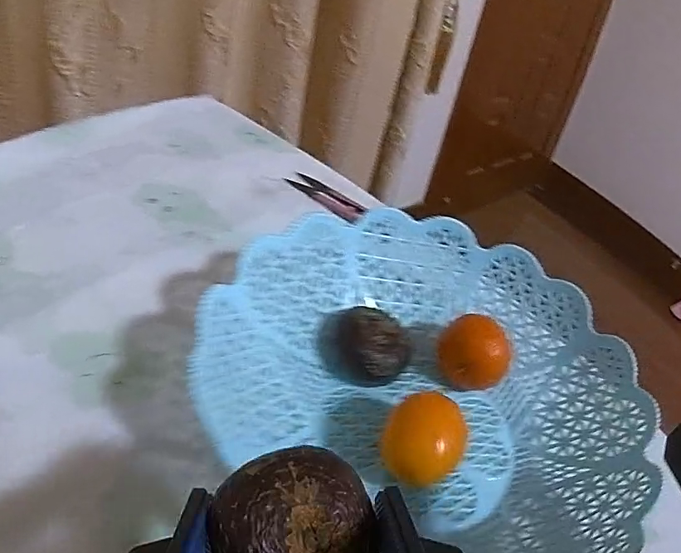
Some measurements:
the spot at pixel 474,353 z-depth ... 24.6 centimetres.
the spot at pixel 543,311 z-depth ... 27.5 centimetres.
the spot at pixel 59,426 z-depth ... 20.1 centimetres.
the spot at pixel 441,291 z-depth ... 29.0 centimetres.
the spot at pixel 569,248 z-depth ... 205.4 centimetres.
the spot at pixel 412,303 z-depth ... 28.7 centimetres.
distance the spot at pixel 238,393 to the spot at pixel 412,303 ... 12.7 centimetres.
